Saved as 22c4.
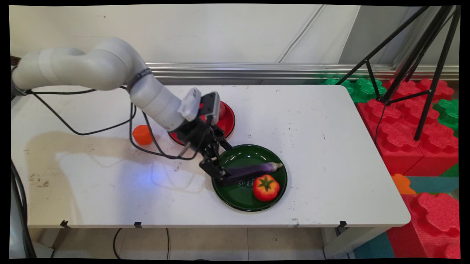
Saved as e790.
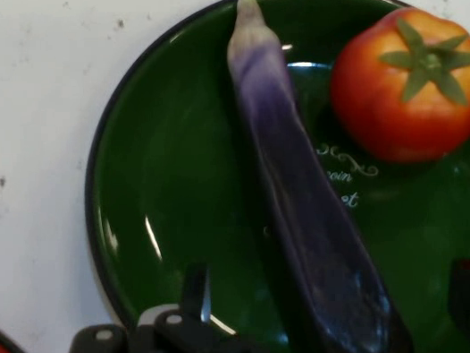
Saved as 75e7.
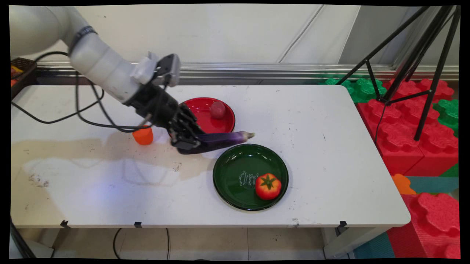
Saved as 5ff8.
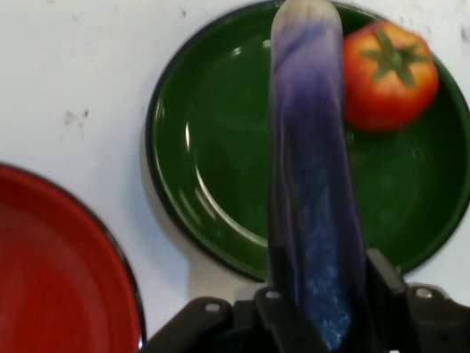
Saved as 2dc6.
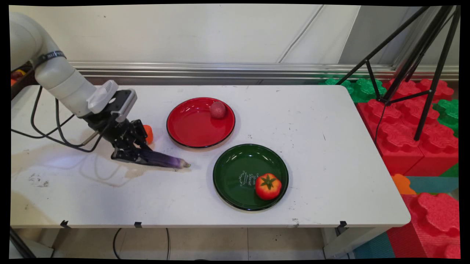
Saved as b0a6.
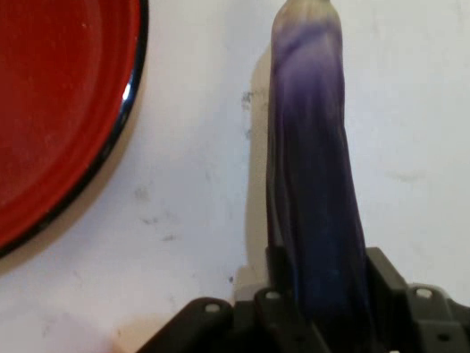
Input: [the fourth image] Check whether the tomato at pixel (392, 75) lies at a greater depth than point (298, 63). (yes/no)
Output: Yes
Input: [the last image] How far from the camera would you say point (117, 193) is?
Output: 27.1 cm
